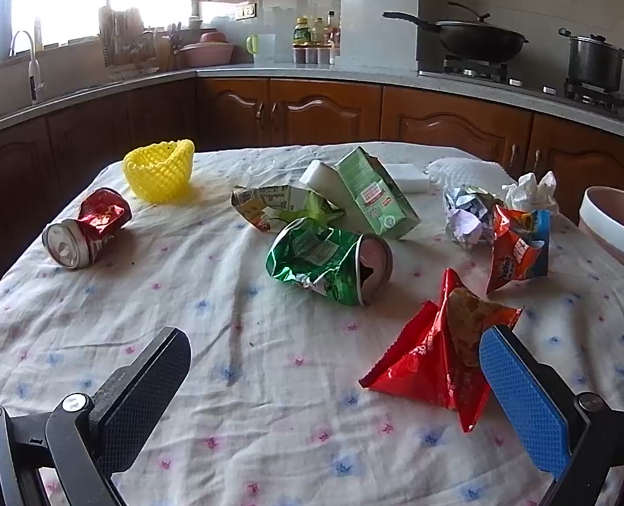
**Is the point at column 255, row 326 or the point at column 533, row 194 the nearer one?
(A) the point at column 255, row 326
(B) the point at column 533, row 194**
A

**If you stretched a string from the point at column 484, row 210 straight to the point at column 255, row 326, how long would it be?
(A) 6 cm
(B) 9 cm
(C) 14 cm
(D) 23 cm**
D

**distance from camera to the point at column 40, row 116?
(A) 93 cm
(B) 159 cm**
A

